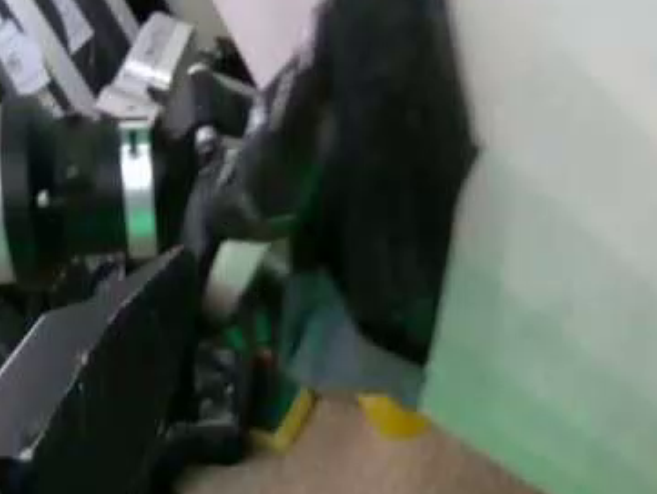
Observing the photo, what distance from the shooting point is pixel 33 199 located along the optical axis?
10.54 inches

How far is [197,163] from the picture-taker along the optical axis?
28.1cm

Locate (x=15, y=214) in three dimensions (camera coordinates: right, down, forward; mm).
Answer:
(-133, -10, 262)

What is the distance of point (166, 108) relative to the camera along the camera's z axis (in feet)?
0.98

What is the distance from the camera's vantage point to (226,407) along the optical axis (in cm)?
72.2

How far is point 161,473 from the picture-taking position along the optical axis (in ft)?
2.62

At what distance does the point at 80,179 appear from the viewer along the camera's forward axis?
0.28 m

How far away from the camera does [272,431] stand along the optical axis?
2.377 ft

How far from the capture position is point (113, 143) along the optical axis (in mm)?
281

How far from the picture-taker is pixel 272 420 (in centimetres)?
72.8
